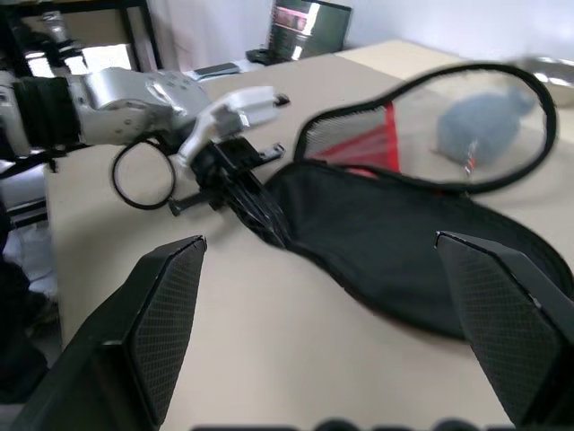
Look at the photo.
How far into the scene is pixel (534, 319), counting from the camera?
(A) 11.5 centimetres
(B) 37.4 centimetres
(C) 20.7 centimetres
(D) 6.4 centimetres
D

How far into the scene is pixel (187, 288), counting from the camera?
(A) 4.2 centimetres
(B) 8.9 centimetres
B

How far into the scene is pixel (292, 365), counting from the camera?
(A) 14.1 centimetres
(B) 23.0 centimetres
B

How far into the scene is pixel (413, 329), counting from the camera?
(A) 35.5 centimetres
(B) 24.7 centimetres
B

How far into the scene is pixel (113, 329), counting from the camera?
(A) 6.1 centimetres
(B) 1.8 centimetres
(C) 3.3 centimetres
(D) 11.3 centimetres
A

How far into the scene is pixel (314, 226), counting from the camera?
(A) 33.0 centimetres
(B) 60.5 centimetres
A

How far back from the lens is pixel (371, 324)?
(A) 54.0 centimetres
(B) 25.2 centimetres
(C) 248.8 centimetres
(D) 116.0 centimetres
B

